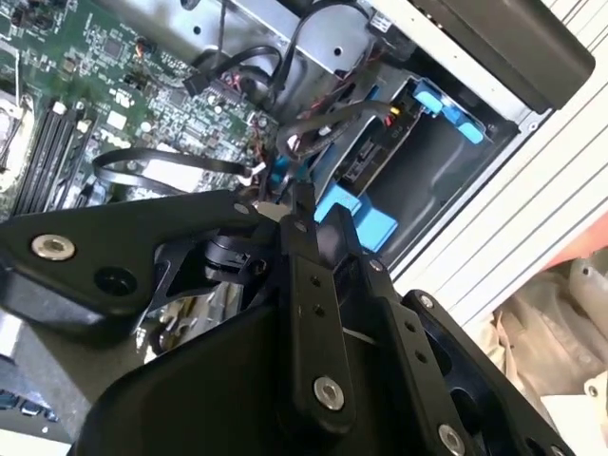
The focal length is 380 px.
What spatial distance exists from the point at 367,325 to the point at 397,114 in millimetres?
141

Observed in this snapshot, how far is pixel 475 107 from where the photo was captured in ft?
0.683

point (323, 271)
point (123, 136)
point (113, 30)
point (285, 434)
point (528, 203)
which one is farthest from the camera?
point (528, 203)

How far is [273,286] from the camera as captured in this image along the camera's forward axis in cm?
9.7

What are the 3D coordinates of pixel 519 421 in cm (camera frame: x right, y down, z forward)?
(4.7, 4.2, 8.0)

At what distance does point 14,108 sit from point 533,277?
2.853ft

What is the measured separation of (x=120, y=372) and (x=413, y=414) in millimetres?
52

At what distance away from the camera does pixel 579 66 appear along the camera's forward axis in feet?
0.616

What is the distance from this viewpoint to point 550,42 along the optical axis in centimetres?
18.1

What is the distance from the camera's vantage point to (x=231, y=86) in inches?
12.34

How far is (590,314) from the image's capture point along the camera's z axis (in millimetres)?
670

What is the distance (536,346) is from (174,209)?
702 millimetres

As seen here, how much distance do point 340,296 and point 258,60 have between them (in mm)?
255

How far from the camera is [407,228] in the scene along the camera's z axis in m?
0.256

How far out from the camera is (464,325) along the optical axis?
1.698 feet

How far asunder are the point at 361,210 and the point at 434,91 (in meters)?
0.082

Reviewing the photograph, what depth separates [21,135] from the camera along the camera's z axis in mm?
321

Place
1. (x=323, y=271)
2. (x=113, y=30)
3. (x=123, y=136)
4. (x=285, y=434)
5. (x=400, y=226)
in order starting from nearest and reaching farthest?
(x=285, y=434)
(x=323, y=271)
(x=400, y=226)
(x=113, y=30)
(x=123, y=136)

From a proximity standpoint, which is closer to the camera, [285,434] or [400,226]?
[285,434]

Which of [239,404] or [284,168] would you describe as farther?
[284,168]

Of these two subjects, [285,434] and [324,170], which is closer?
[285,434]

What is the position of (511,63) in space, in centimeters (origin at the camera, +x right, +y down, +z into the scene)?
(10.2, -8.0, 18.2)

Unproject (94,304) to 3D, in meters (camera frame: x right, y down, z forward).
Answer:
(-0.035, 0.013, 0.062)
